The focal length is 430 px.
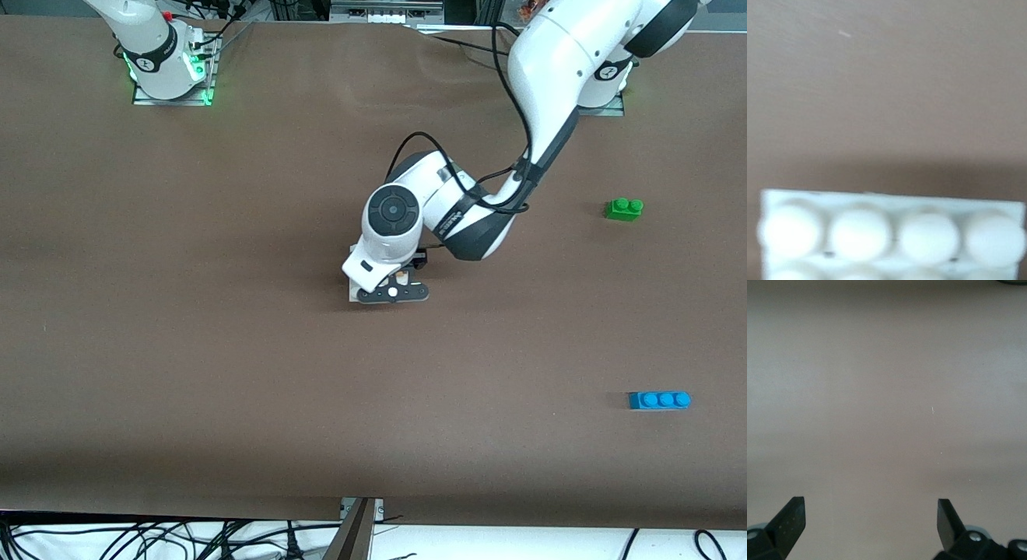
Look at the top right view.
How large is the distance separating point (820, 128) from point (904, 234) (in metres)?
0.065

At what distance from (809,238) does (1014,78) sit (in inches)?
4.81

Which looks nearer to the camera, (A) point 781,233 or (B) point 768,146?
(A) point 781,233

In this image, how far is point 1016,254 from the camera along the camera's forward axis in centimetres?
19.7

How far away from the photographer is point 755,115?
211 millimetres

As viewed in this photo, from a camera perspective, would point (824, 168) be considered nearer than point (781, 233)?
No

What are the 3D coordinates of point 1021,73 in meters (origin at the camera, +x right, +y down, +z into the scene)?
(0.064, -0.031, 0.211)

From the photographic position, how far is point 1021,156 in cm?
21.4

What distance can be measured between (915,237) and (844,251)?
0.110 feet

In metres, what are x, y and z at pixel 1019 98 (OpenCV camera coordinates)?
(0.064, -0.019, 0.212)

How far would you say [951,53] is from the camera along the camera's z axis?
209 millimetres

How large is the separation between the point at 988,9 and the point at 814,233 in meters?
0.131

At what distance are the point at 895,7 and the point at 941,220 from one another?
10.0cm

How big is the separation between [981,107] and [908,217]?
63 mm

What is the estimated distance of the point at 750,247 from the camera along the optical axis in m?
0.217

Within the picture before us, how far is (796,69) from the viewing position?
0.209 metres

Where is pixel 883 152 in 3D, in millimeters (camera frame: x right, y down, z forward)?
(-2, 6, 213)

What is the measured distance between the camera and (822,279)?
20.0cm

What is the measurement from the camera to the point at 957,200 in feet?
0.688

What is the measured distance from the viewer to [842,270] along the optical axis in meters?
0.201
